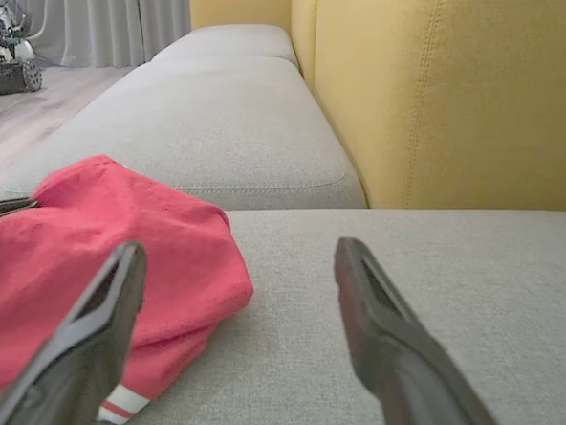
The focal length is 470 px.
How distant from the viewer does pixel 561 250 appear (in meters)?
0.42

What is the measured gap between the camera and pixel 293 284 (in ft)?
1.15

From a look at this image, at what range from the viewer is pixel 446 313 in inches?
13.00

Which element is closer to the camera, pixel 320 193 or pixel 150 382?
pixel 150 382

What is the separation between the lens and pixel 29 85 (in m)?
2.78

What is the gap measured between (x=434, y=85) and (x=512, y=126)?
102mm

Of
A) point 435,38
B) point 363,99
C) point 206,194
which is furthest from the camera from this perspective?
point 363,99

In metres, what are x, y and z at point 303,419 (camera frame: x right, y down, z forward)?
(0.010, 0.108, 0.248)

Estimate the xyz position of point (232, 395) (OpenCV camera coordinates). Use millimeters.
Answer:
(-28, 101, 258)

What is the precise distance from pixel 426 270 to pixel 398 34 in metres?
0.34

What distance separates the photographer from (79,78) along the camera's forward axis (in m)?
3.22

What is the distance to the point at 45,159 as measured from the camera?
693mm

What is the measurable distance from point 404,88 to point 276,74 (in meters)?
0.71

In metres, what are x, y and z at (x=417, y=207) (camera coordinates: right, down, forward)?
(0.172, -0.007, 0.633)

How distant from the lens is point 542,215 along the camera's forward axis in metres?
0.52

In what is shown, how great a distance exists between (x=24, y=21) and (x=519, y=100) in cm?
396.5

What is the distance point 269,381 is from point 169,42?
12.370 ft

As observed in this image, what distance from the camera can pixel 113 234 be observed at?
0.853 ft

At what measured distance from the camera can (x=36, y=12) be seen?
3.50 meters

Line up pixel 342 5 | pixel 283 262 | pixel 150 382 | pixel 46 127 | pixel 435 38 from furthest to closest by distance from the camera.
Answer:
pixel 46 127, pixel 342 5, pixel 435 38, pixel 283 262, pixel 150 382

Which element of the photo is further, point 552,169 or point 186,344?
point 552,169

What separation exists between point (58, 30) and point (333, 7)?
3.21m

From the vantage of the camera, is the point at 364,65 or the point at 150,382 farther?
the point at 364,65
